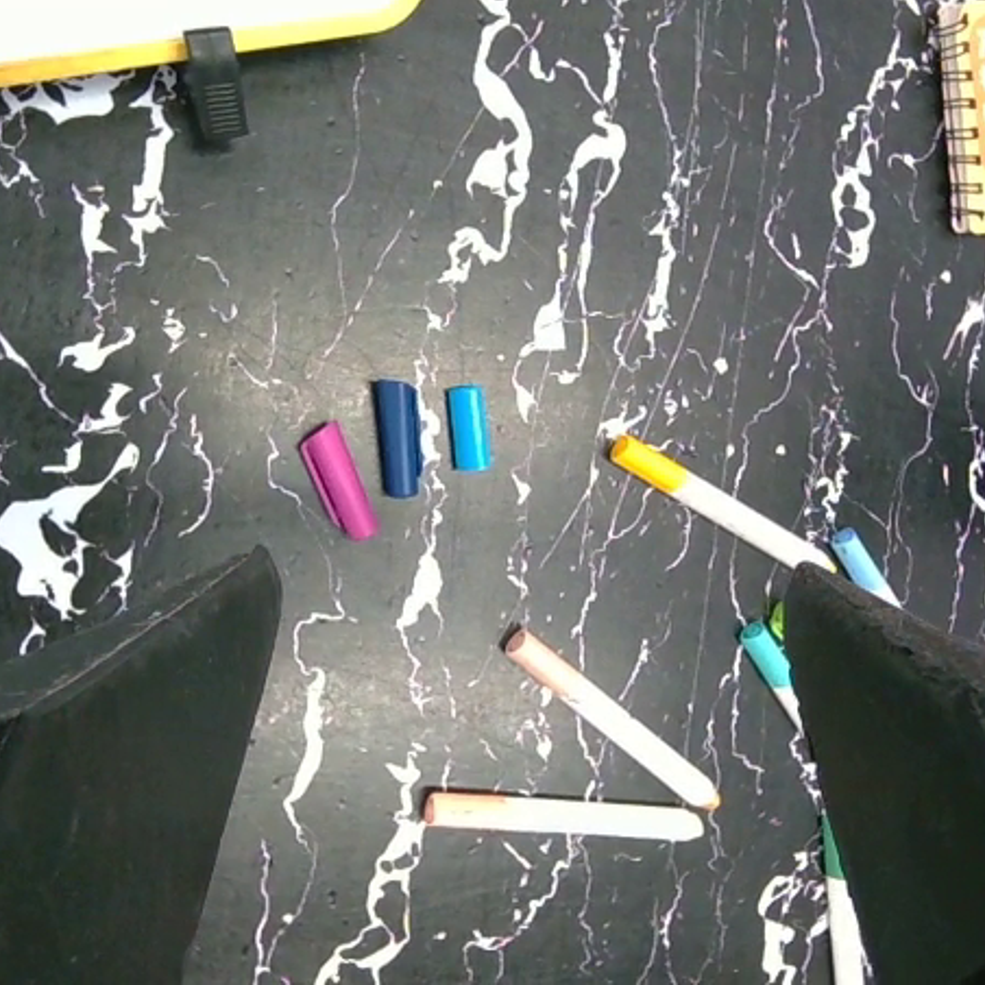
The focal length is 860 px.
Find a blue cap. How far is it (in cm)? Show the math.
Location: (471, 439)
Edge pixels: (464, 386), (474, 470)
Apparent span = sqrt((474 - 464)**2 + (470 - 386)**2) = 85 px
Physical span ~ 3.1 cm
Depth = focal length * physical span / apparent span = 860 * 3.1 / 85 = 31.4 cm
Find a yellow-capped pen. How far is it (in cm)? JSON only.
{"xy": [630, 452], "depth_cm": 33.6}
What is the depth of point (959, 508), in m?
0.422
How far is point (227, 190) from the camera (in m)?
0.279
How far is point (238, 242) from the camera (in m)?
0.282
